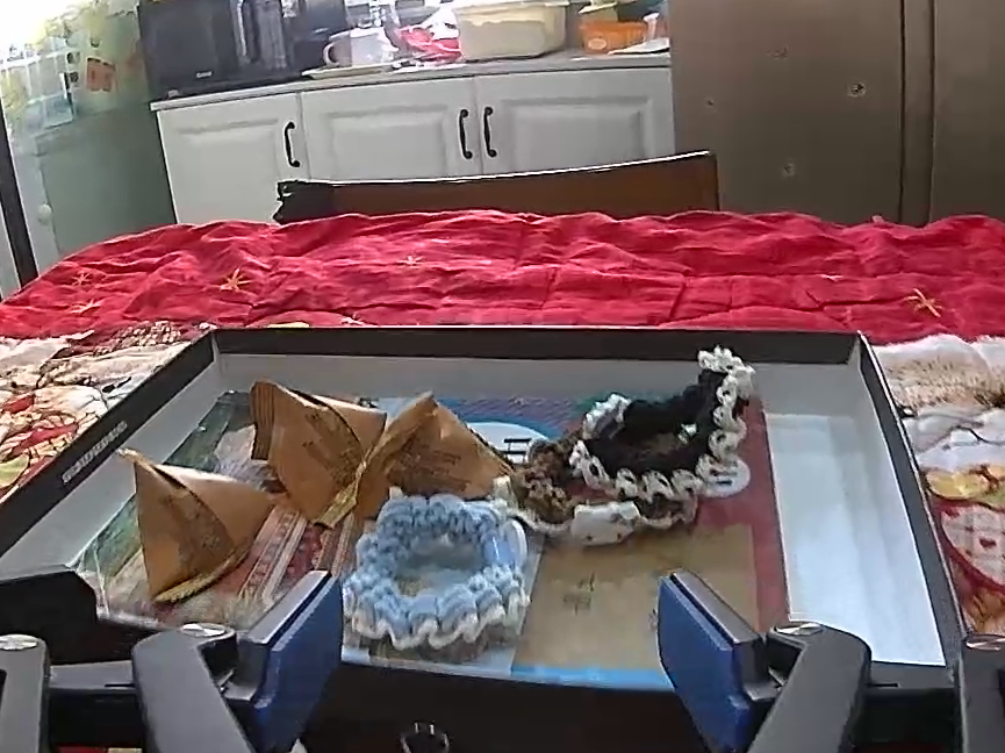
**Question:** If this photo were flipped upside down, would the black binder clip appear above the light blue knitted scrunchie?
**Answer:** yes

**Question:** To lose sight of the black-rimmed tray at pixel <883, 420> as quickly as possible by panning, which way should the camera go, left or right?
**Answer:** left

